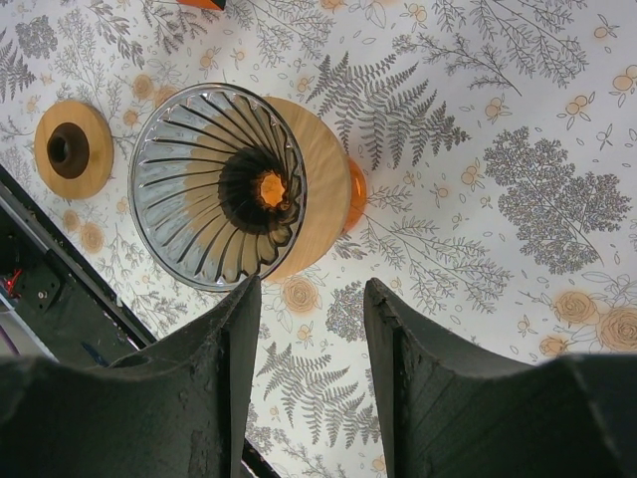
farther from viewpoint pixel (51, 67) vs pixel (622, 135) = Pixel (51, 67).
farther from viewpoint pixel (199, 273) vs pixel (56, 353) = Pixel (56, 353).
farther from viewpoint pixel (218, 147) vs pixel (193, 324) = Pixel (218, 147).
